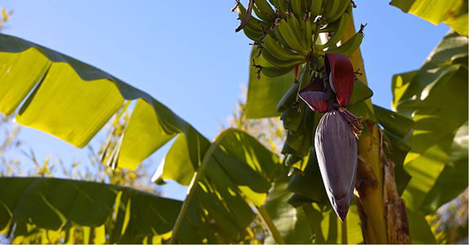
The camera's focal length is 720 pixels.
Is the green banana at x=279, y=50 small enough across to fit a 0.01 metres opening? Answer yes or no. No
